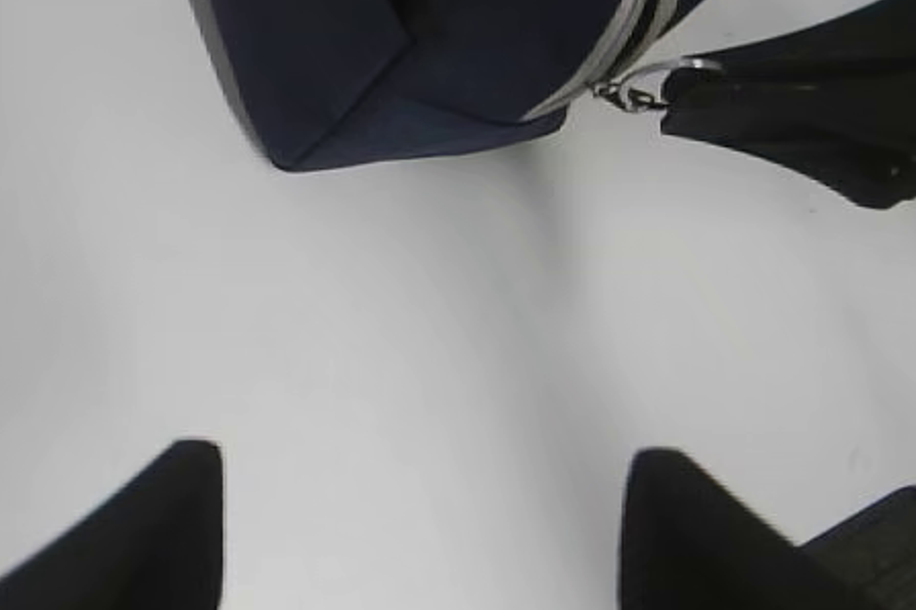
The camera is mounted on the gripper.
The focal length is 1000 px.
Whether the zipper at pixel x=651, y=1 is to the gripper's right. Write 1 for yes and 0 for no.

1

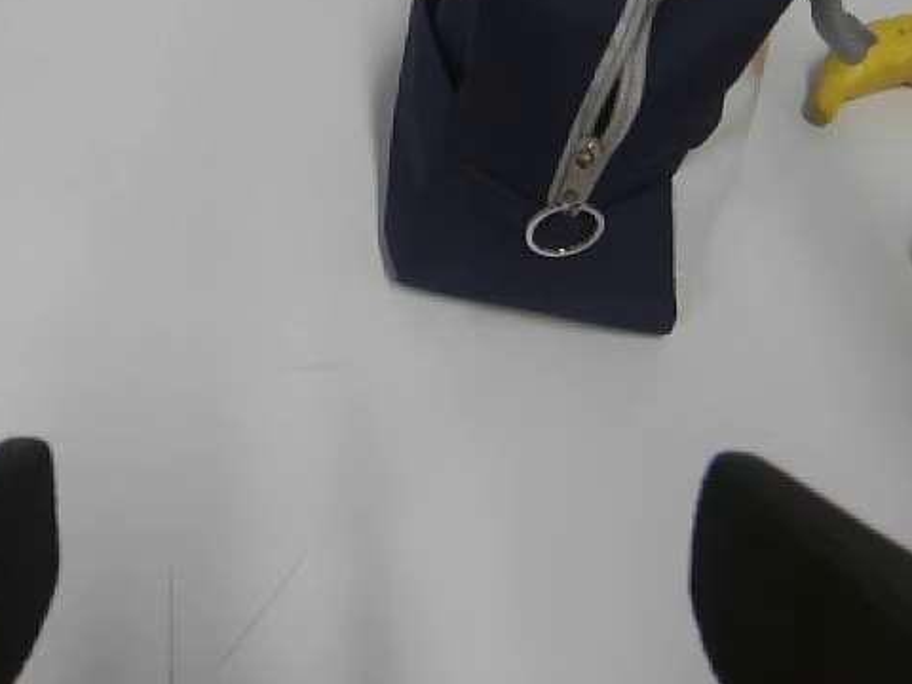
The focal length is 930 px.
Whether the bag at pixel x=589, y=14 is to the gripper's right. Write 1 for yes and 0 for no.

1

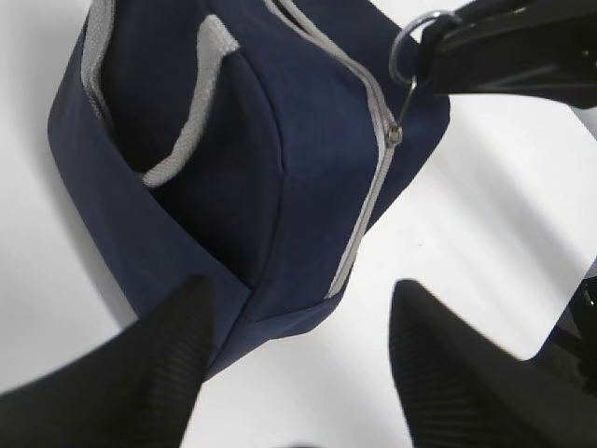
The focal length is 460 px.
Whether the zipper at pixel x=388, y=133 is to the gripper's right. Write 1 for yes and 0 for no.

1

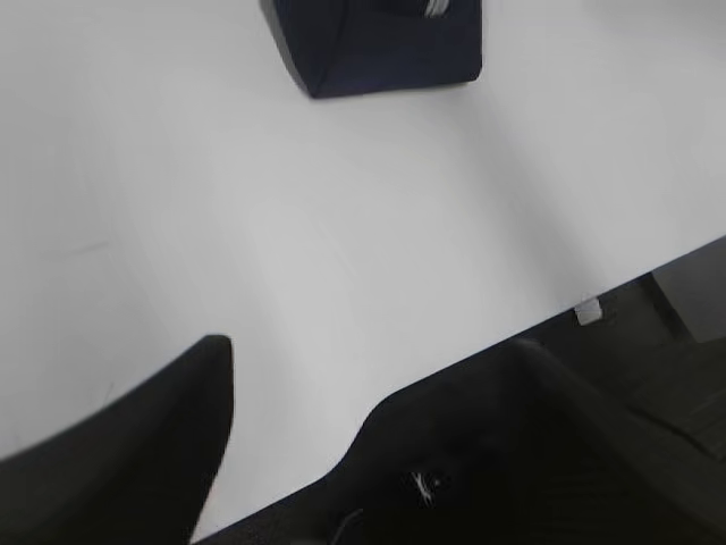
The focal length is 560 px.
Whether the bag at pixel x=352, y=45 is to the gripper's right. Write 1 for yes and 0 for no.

0

